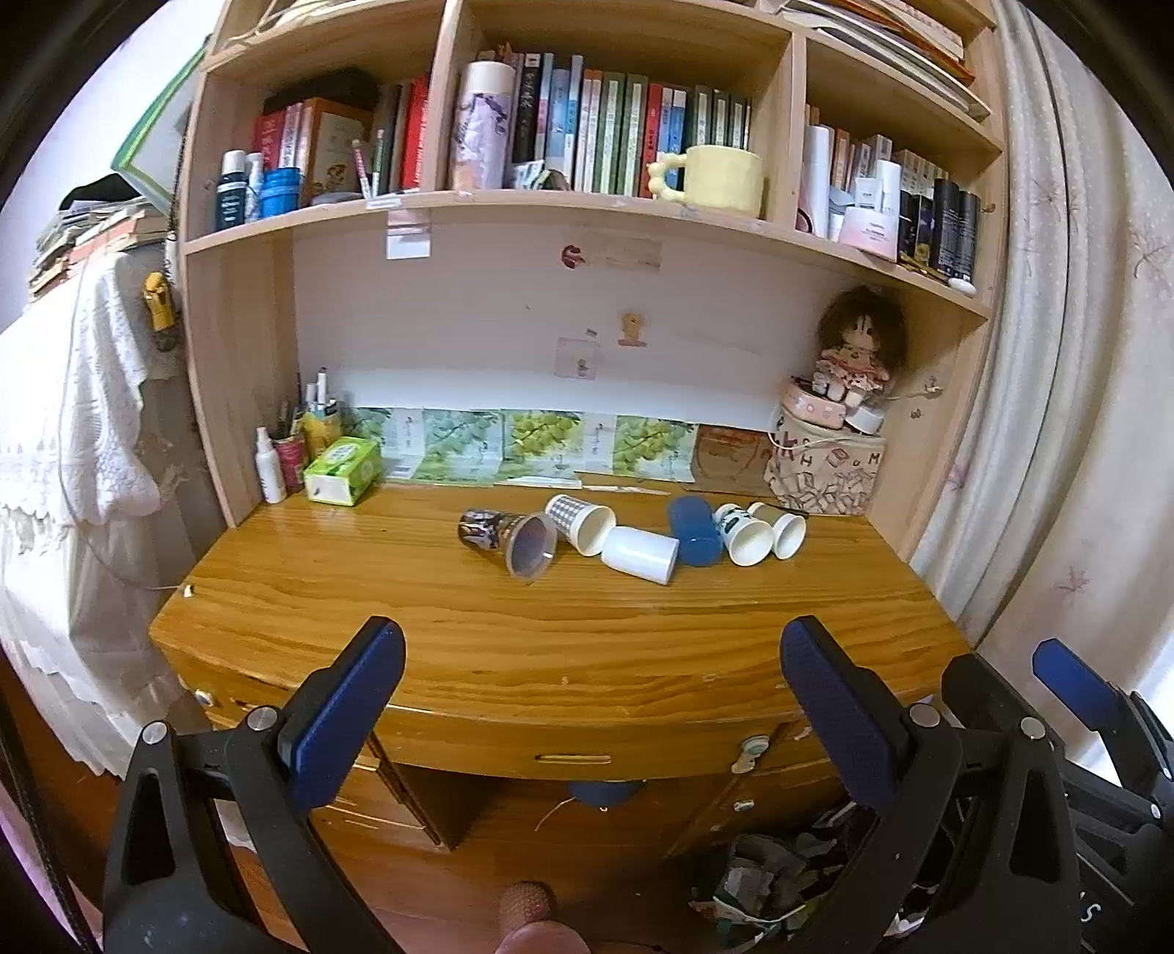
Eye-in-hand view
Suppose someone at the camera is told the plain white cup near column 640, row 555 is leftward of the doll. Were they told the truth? Yes.
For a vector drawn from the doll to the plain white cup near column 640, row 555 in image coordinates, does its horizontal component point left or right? Left.
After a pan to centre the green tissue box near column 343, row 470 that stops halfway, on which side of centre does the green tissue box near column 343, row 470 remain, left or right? Left.
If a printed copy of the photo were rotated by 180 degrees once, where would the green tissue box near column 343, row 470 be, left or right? Right.
